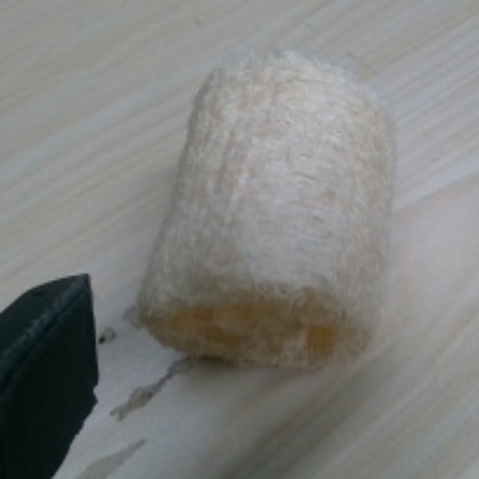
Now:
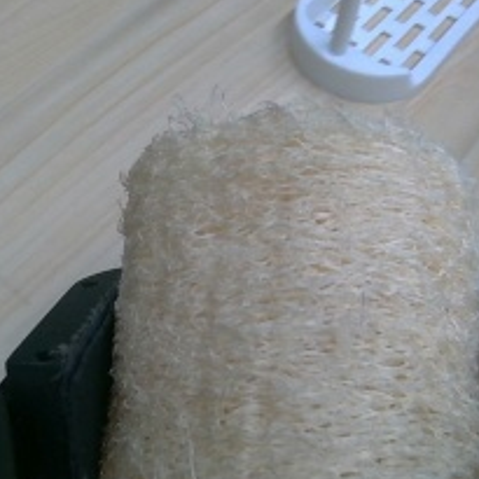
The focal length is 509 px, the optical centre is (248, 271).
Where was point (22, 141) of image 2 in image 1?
out of view
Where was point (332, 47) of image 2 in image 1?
out of view
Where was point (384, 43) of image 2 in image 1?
out of view
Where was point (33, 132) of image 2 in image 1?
out of view
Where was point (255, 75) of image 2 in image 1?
out of view
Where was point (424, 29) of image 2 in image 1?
out of view
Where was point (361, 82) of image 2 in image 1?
out of view
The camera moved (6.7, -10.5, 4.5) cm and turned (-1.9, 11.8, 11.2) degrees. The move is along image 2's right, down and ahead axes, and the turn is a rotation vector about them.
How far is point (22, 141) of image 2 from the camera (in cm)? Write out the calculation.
In image 1: out of view, so can't triangulate
Depth ~ 20.2 cm
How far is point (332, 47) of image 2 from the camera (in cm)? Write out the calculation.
In image 1: out of view, so can't triangulate
Depth ~ 20.8 cm
